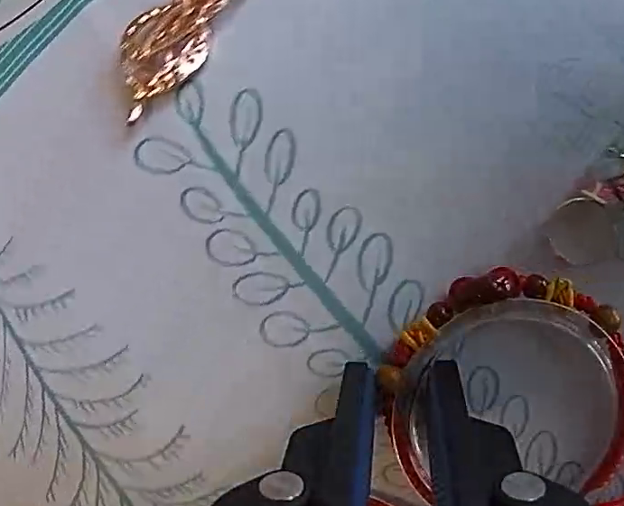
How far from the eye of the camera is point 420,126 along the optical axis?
13.2cm

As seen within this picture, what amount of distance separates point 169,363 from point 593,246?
0.112 m

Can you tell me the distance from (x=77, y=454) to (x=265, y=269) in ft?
0.271

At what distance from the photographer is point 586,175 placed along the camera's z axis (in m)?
0.123

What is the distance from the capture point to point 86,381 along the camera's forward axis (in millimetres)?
149

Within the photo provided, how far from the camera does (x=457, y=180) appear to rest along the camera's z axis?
0.426 feet

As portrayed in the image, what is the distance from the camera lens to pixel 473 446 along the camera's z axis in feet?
0.280

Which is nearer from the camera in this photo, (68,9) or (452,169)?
(452,169)

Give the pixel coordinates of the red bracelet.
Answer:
(509, 379)

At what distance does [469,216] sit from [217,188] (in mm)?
64

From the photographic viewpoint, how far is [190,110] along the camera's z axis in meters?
0.146

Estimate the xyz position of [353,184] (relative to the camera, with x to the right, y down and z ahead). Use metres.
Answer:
(0.010, -0.017, 0.135)

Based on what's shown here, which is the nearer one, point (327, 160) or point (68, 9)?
point (327, 160)

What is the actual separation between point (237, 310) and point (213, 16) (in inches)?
3.18

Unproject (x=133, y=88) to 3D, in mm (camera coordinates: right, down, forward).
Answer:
(-51, -45, 145)

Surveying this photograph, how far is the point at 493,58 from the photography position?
0.129 metres

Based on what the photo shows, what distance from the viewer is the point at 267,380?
0.137 meters
